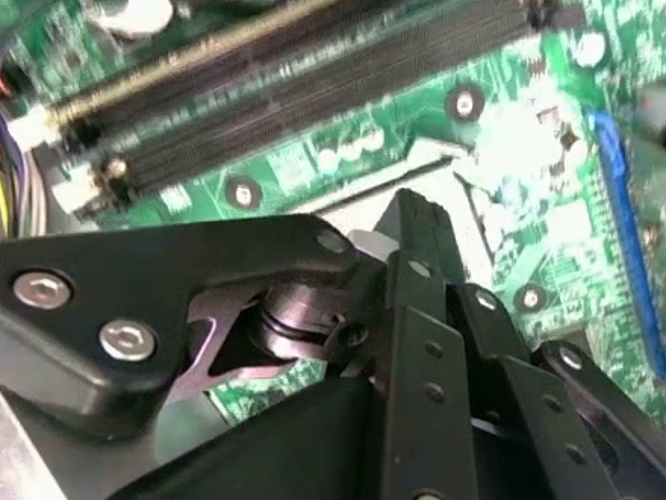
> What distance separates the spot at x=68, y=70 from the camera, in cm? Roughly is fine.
18
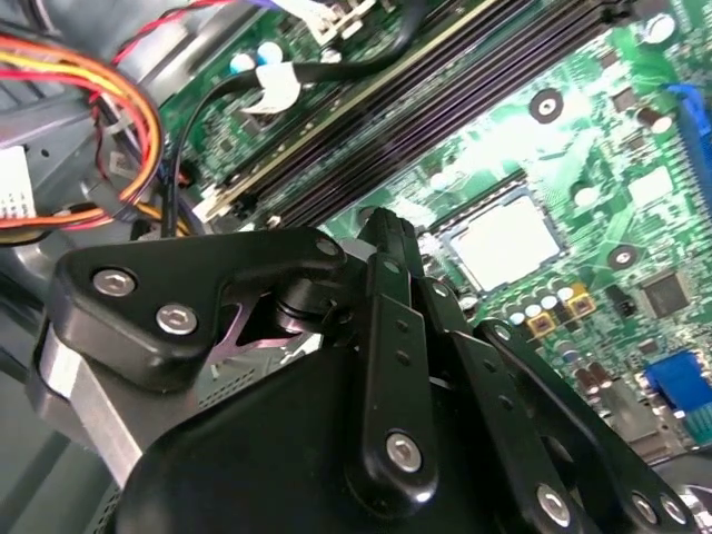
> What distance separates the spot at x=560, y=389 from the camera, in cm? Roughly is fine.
10
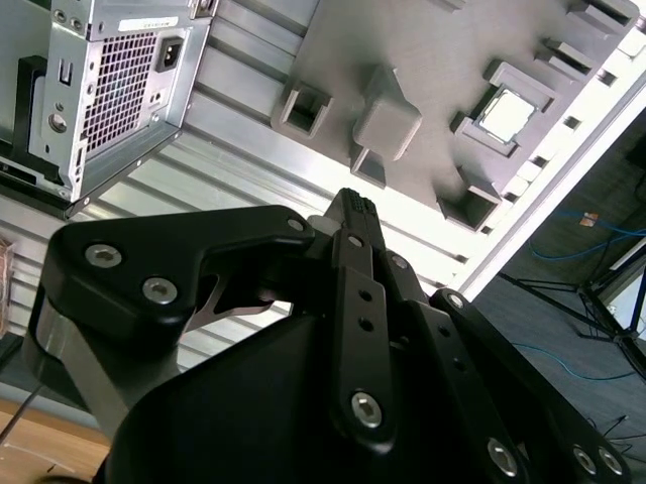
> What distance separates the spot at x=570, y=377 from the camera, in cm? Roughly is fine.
168
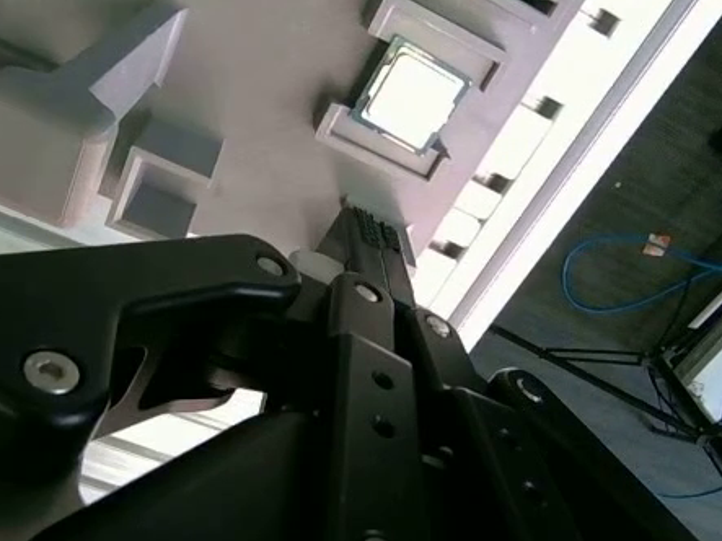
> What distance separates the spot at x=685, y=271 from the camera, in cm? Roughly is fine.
137
